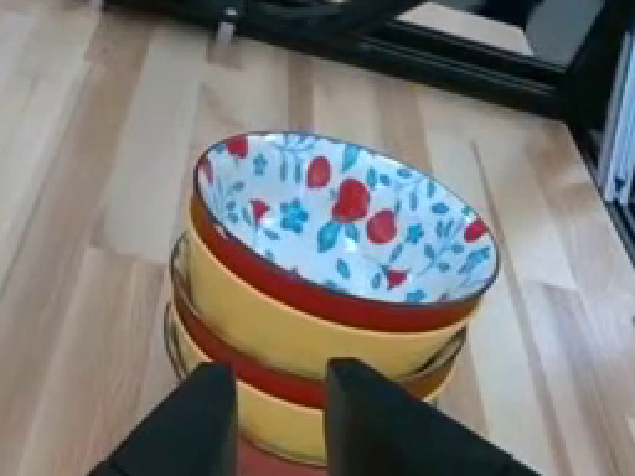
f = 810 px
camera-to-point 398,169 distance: 36.0cm
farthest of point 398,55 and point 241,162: Point 398,55
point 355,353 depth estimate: 27.4cm
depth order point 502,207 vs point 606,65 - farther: Point 606,65
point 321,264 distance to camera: 35.7cm
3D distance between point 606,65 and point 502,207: 18.8cm
